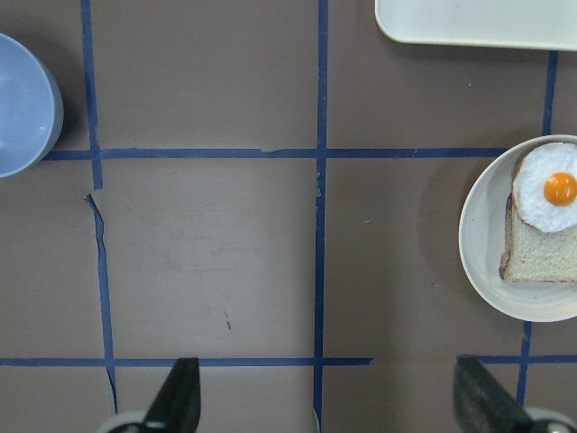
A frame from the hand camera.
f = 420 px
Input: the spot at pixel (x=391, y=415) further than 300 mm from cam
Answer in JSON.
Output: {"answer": true}
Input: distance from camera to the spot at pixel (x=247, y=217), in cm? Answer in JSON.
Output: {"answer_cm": 45.8}
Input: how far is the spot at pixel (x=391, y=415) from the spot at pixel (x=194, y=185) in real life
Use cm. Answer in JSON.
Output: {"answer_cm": 35.4}
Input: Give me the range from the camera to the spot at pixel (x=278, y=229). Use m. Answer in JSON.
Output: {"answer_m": 0.461}
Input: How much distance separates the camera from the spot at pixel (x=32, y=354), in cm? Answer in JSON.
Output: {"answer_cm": 48.1}
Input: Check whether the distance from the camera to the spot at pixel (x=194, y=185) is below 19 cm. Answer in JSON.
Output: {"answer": false}
